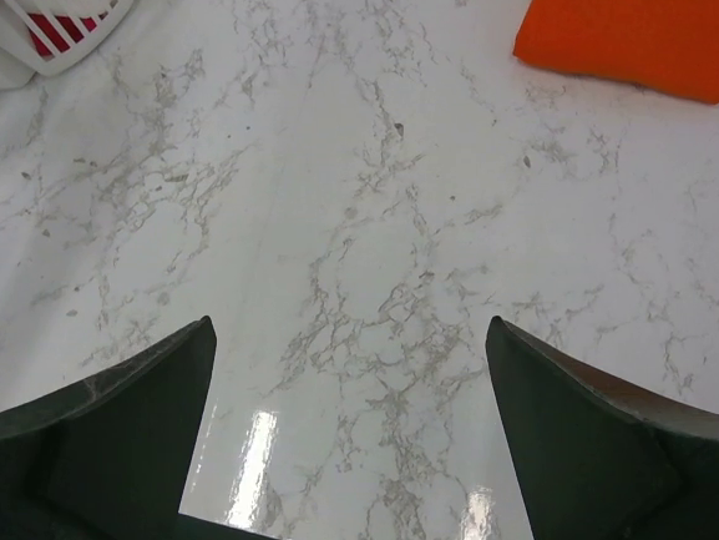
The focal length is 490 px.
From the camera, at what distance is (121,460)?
3.56 inches

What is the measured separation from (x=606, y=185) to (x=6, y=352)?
58.1 centimetres

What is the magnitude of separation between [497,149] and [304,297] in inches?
9.24

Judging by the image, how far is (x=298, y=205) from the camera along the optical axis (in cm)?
47.6

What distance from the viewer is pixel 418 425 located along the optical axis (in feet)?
1.256

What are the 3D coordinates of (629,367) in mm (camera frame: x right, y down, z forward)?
(211, 76, 379)

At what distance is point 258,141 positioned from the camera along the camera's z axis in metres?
0.513

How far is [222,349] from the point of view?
428 millimetres

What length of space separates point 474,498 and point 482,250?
0.661ft

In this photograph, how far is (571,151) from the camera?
460mm

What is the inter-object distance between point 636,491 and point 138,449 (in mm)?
89

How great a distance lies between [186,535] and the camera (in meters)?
0.374

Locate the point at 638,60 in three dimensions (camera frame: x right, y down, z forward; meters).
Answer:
(0.263, -0.197, 0.454)

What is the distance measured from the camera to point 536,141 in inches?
18.49

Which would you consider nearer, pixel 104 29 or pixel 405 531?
pixel 405 531

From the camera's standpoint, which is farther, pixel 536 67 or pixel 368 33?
pixel 368 33

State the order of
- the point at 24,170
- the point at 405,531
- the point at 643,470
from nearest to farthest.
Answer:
1. the point at 643,470
2. the point at 405,531
3. the point at 24,170

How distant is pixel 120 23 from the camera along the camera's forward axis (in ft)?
2.027

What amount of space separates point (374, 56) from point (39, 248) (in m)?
0.412

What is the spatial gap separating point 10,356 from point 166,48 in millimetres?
391

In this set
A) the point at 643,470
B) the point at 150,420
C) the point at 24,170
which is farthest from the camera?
the point at 24,170

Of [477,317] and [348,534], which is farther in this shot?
[477,317]

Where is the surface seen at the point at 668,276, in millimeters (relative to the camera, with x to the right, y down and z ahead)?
(256, 5, 403)
